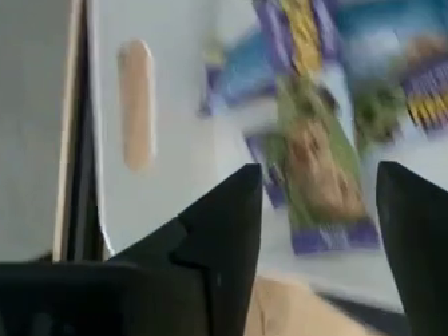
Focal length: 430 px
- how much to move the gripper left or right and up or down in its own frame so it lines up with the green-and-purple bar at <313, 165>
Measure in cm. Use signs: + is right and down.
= (0.3, 3.3)
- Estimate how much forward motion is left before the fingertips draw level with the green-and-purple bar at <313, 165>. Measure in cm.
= 7.5
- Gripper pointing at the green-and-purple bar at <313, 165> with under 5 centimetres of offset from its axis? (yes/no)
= yes
